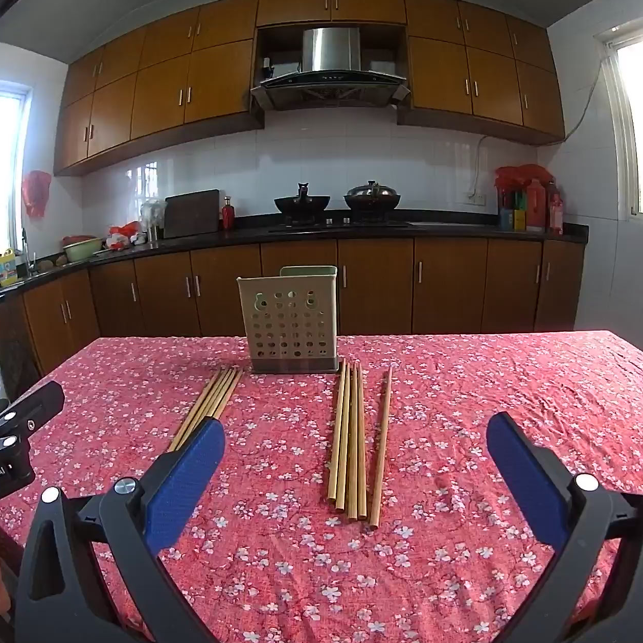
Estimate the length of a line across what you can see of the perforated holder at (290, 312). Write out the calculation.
True size ≈ 12.7 cm
Edge pixels: (244, 320), (336, 319)
Apparent size = sqrt((336 - 244)^2 + (320 - 319)^2) = 92 px
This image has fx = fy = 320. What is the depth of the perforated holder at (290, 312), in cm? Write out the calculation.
Distance = focal length * true size / apparent size = 320 * 12.7 / 92 = 44.2 cm
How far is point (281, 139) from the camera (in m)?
1.744
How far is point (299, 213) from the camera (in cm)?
159.6
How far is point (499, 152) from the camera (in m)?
1.859
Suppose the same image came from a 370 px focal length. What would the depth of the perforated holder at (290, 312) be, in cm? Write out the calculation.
Distance = focal length * true size / apparent size = 370 * 12.7 / 92 = 51.1 cm
